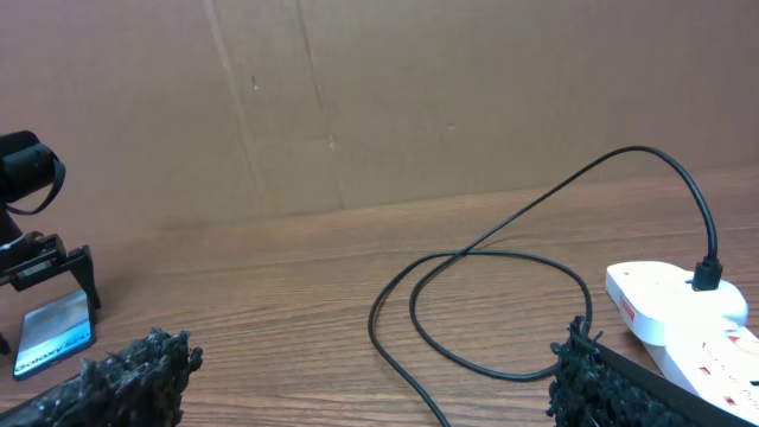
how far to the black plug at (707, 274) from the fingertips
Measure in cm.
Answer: 28.3 centimetres
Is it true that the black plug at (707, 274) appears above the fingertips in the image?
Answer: yes
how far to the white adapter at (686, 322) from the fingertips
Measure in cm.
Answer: 27.1 centimetres
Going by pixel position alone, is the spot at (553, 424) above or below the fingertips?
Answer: below
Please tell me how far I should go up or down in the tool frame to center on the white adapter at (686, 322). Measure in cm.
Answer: down: 10.5 centimetres
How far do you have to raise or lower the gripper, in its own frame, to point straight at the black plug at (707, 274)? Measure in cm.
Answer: down: 7.7 centimetres
